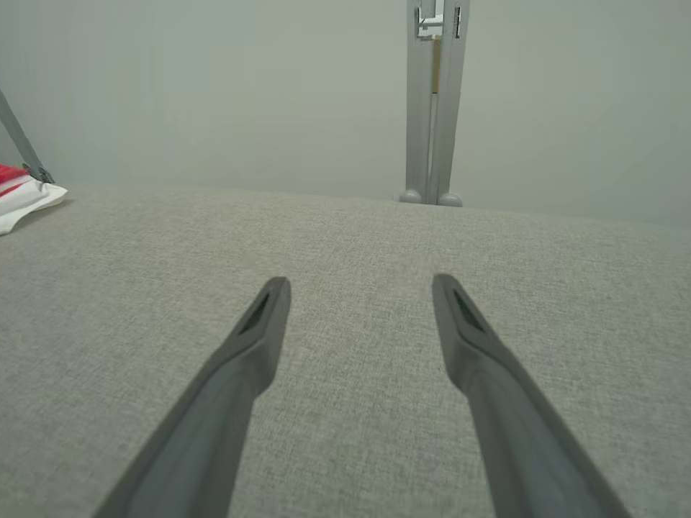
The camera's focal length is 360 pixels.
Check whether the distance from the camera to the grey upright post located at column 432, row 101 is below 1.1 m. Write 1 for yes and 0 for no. 1
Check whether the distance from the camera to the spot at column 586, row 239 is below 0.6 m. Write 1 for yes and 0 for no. 1
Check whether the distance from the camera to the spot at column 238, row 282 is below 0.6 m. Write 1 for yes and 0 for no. 1
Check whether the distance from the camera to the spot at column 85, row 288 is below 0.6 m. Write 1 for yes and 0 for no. 1
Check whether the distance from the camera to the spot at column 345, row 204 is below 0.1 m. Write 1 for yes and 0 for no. 0
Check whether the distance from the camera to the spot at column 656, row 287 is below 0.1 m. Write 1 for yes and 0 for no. 0
